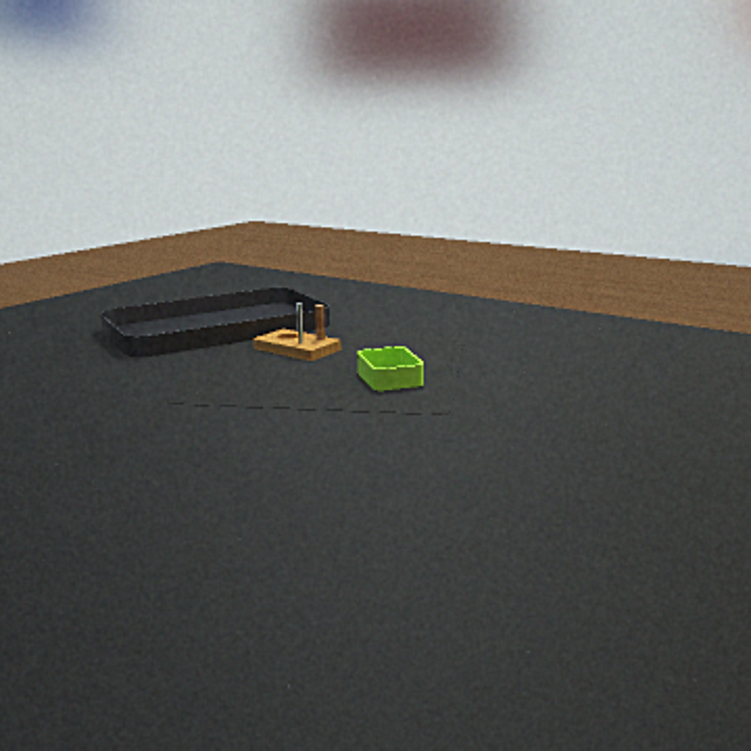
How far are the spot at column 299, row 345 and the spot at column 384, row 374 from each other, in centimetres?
15.1

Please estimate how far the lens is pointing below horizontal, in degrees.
18

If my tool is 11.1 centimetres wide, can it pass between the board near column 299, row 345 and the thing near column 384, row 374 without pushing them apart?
No

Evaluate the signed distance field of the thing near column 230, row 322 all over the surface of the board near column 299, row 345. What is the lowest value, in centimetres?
1.6

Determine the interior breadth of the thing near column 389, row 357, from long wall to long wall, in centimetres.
4.8

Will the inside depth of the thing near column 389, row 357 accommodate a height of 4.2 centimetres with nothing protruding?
No

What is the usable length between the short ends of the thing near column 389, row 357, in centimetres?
6.3

